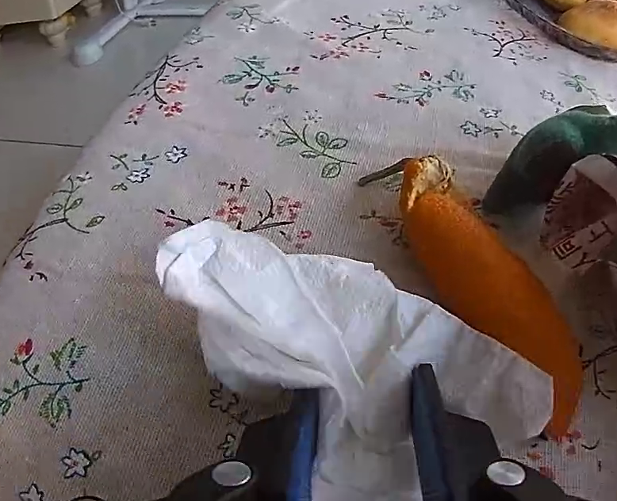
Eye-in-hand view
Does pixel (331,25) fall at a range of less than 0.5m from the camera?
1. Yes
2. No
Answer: 1
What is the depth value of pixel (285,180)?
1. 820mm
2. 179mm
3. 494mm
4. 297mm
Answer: 2
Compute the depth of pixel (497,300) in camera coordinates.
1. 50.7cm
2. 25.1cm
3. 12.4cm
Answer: 3
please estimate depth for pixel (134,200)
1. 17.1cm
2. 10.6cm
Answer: 1
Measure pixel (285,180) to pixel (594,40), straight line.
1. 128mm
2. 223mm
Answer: 2
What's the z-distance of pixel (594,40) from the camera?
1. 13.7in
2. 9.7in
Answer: 2
